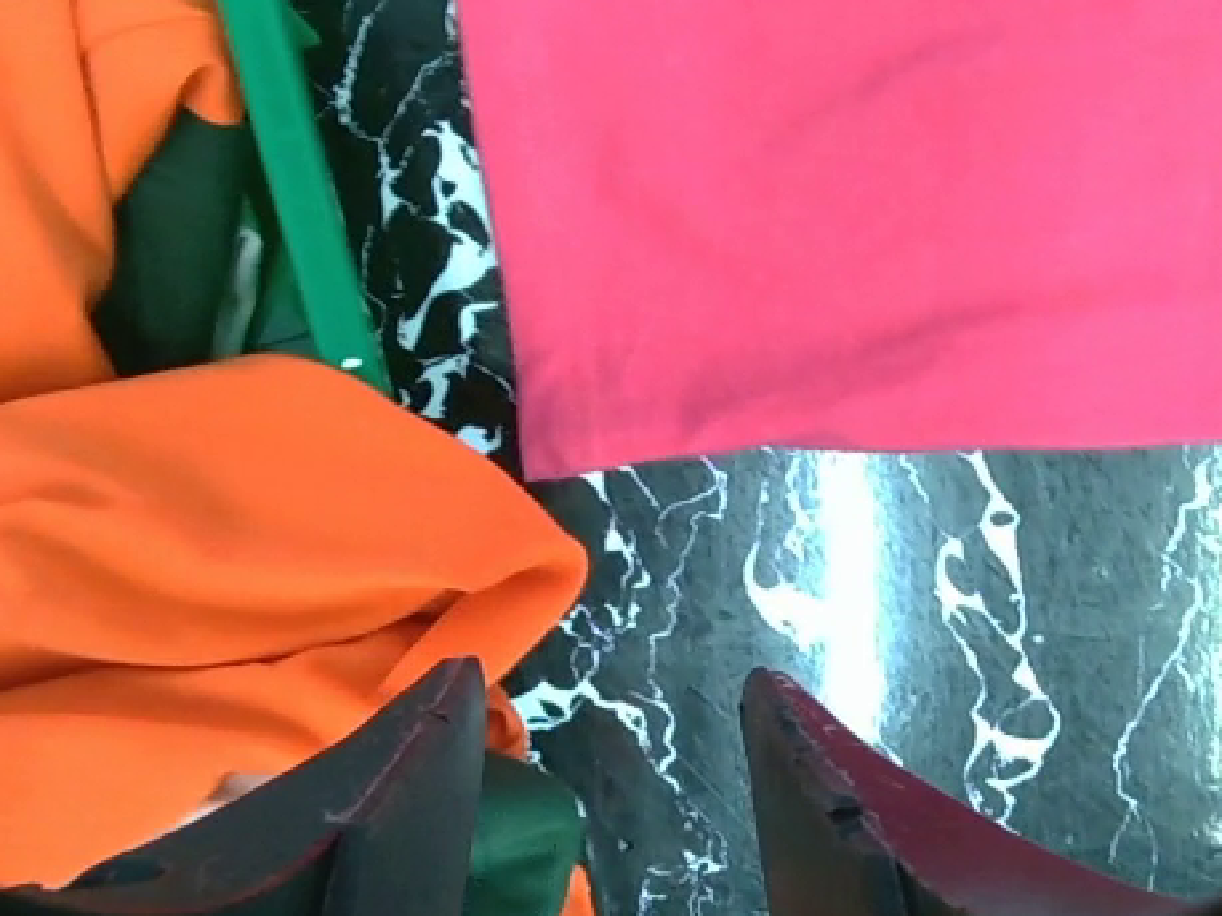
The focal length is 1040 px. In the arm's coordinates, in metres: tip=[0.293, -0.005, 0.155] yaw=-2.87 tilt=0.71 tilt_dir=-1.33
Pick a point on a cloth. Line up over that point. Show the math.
Cloth: at (850, 174)
Going straight down, the gripper lands at: (606, 542)
Offset right in the picture ≈ 0.064 m
Offset up in the picture ≈ 0.099 m
Picture right, in the arm's axes = (cos(yaw), sin(yaw)) = (cos(-2.87), sin(-2.87)) = (-0.963, -0.268)
Picture up, in the arm's axes = (-sin(yaw), cos(yaw)) = (0.268, -0.963)
Move = offset right × picture right + offset up × picture up = 0.064 × (-0.963, -0.268) + 0.099 × (0.268, -0.963) = (-0.035, -0.112) m
New position = tip + move = (0.293, -0.005) + (-0.035, -0.112) = (0.258, -0.117) m
Distance to move = √((-0.035)² + (-0.112)²) = 0.117 m
Lined up to begin with (within 0.02 m)? 0.117 ≥ 0.02, so no
